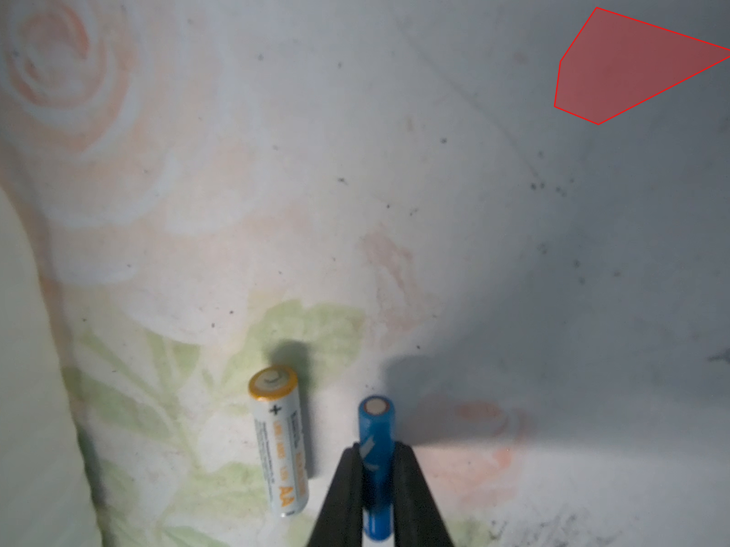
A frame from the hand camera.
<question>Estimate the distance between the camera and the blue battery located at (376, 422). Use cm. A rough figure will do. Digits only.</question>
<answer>8</answer>
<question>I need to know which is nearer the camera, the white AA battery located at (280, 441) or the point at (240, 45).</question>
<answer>point at (240, 45)</answer>
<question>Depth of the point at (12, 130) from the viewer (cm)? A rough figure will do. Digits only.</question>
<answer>9</answer>
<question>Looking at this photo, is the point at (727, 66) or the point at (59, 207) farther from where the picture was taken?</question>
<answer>point at (59, 207)</answer>
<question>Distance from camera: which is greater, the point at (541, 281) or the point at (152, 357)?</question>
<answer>point at (152, 357)</answer>
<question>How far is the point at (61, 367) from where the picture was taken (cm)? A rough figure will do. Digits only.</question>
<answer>11</answer>
